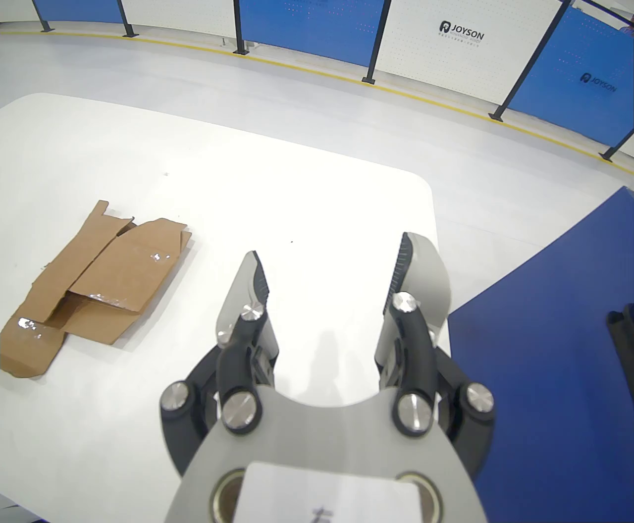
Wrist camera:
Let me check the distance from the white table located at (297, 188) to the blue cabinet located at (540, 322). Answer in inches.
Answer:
roughly 15.1 inches
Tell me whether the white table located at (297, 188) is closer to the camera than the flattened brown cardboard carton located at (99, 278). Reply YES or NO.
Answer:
NO
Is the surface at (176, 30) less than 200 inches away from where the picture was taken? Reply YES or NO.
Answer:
YES
